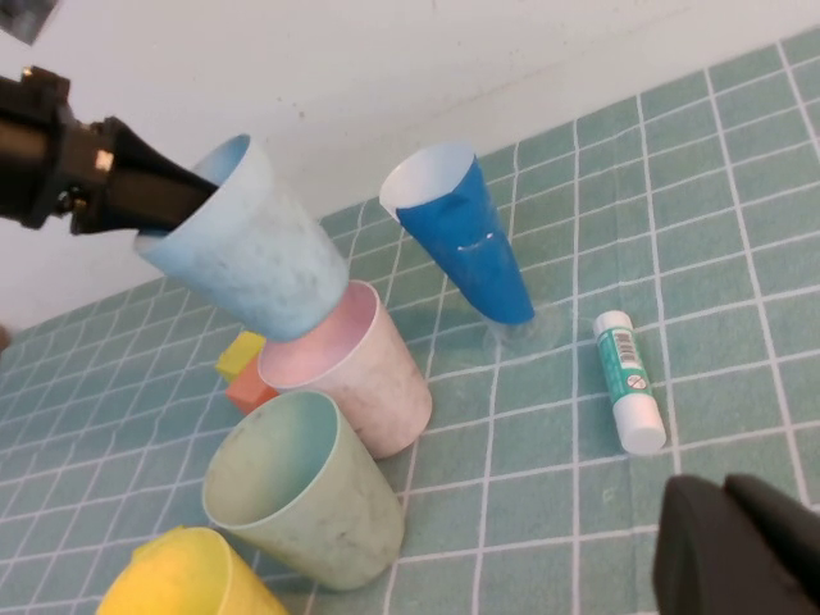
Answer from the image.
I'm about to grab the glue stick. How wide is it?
0.8 in

